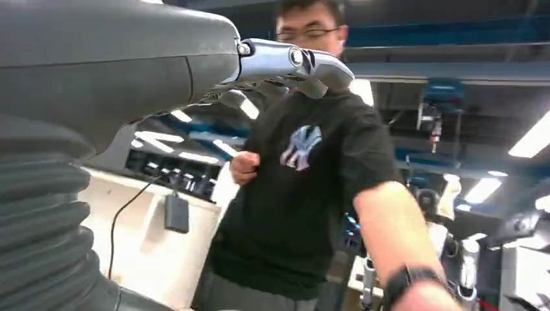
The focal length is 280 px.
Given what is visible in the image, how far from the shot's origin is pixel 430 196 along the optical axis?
200.2 cm

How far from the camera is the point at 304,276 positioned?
653 mm

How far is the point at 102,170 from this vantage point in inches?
23.95

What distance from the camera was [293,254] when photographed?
0.64 m

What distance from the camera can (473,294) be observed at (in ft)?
5.30

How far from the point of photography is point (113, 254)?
0.54 metres

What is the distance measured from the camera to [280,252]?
2.128ft
